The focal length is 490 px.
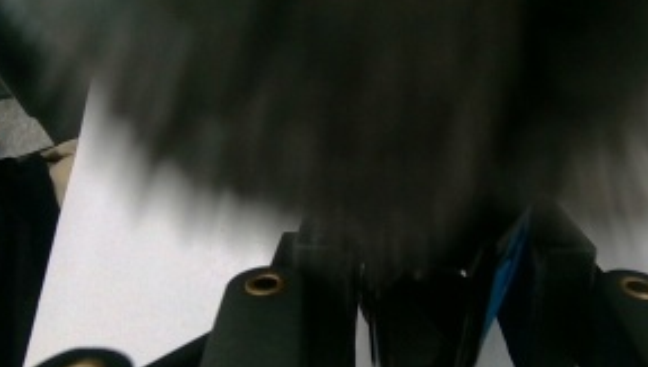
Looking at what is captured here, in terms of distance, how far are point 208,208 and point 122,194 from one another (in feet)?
0.097

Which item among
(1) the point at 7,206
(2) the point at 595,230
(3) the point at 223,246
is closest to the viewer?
(2) the point at 595,230

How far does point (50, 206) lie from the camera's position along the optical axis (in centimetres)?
28.8

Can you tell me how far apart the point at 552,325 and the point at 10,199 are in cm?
29.0

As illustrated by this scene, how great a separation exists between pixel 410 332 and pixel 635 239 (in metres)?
0.079

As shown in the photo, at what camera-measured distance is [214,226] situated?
0.477 feet

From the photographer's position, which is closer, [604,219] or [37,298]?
[604,219]

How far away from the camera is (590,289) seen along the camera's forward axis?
0.213ft

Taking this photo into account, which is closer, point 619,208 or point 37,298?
point 619,208

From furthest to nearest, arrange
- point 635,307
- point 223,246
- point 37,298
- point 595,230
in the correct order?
point 37,298, point 223,246, point 595,230, point 635,307

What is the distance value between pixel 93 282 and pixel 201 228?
3.3 centimetres

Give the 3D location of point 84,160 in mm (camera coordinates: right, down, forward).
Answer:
(-78, -8, 169)

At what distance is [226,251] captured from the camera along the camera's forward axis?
13.9cm

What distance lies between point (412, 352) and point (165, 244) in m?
0.092

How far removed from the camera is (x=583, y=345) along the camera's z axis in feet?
0.217

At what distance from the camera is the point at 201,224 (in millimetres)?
147

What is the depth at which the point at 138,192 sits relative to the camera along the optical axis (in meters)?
0.158

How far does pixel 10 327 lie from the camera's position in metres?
0.219

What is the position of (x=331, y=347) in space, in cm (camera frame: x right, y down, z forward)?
(0.1, 2.4, 7.2)

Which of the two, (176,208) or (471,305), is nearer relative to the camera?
(471,305)

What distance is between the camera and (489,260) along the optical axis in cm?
7.2

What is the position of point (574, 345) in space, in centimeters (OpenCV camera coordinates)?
(3.6, 2.3, 6.7)
